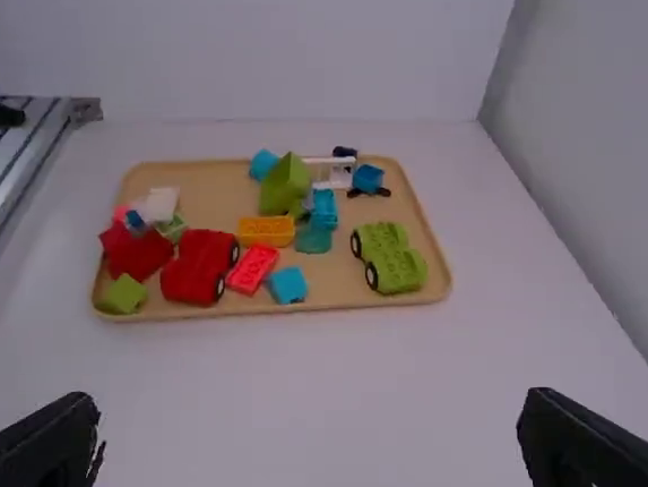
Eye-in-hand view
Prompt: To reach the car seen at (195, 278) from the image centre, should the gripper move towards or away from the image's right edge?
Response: away from

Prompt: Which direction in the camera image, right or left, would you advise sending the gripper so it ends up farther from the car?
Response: right

